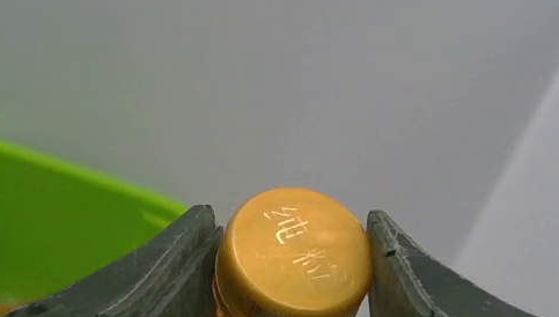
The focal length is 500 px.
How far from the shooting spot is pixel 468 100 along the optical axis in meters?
0.819

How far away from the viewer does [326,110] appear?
72.0 cm

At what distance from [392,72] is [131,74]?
1.207 feet

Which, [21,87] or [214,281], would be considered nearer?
[214,281]

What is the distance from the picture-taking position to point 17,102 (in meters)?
0.564

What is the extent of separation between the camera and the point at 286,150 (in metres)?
0.729

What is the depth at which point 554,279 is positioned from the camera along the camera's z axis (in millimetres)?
840

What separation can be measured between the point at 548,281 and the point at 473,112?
12.86 inches

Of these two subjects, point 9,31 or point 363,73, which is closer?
point 9,31

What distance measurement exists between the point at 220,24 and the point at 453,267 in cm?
71.7

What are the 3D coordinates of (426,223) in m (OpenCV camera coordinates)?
(0.280, 0.124, 0.934)

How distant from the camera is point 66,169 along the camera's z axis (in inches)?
21.68

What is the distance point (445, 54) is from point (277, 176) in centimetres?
31.6

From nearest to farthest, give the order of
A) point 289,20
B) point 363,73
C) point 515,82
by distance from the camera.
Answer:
point 289,20
point 363,73
point 515,82

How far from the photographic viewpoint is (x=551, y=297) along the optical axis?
2.756 feet

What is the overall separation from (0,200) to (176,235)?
524 mm

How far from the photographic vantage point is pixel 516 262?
0.906m

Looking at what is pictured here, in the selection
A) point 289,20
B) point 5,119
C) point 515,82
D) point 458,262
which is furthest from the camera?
point 458,262

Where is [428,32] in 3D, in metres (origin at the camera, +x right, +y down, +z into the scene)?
(0.219, -0.184, 0.721)

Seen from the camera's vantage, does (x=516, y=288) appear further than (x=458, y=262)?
No

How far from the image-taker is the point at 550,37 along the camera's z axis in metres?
0.827

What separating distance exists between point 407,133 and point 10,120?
1.827 feet

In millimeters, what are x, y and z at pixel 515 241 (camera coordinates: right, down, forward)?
(445, 156, 914)
